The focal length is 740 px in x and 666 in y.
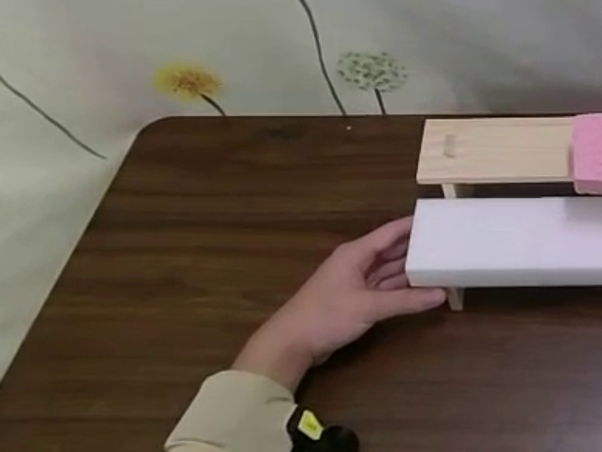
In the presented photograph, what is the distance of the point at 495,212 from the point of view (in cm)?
56.8

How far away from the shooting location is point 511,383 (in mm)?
580

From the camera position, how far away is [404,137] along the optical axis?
75.5cm

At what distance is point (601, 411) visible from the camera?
1.797 feet

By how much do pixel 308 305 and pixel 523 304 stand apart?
17.1cm

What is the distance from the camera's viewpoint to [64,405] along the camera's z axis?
696 mm

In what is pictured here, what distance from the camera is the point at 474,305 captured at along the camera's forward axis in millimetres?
622

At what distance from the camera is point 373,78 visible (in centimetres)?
72.0

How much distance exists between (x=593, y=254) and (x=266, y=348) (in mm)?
245

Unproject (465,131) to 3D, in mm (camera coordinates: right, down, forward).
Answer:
(124, -80, 588)

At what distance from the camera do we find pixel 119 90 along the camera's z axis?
77.7 cm

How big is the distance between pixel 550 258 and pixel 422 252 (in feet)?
0.32

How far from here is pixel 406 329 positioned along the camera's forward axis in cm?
63.1

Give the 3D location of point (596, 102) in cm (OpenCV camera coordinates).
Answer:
(28.4, -13.0, 69.4)

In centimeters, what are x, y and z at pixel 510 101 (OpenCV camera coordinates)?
(20.0, -13.3, 72.3)
